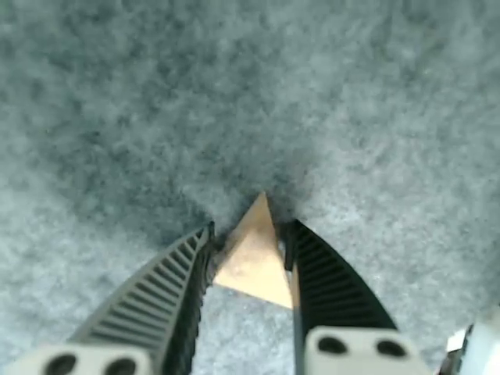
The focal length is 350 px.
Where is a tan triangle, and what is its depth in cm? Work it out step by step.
Location: (253, 258)
Endpoints: (216, 264), (280, 249)
Size in pixels = √((280 - 216)² + (264 - 249)²) = 66 px
True size ≈ 2.3 cm
Distance from the camera = focal length · true size / size in pixels = 350 · 2.3 / 66 = 12.2 cm
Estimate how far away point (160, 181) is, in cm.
10.6
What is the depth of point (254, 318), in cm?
14.9
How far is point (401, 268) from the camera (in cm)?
14.5
